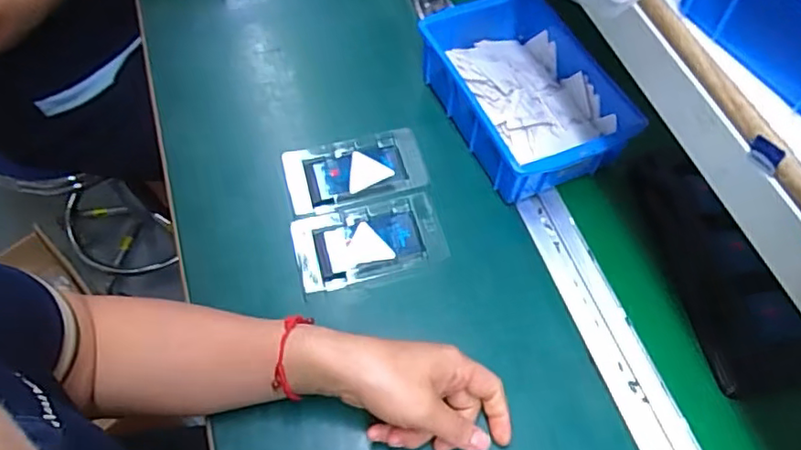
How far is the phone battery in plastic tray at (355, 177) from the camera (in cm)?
56.1
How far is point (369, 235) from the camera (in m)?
0.519
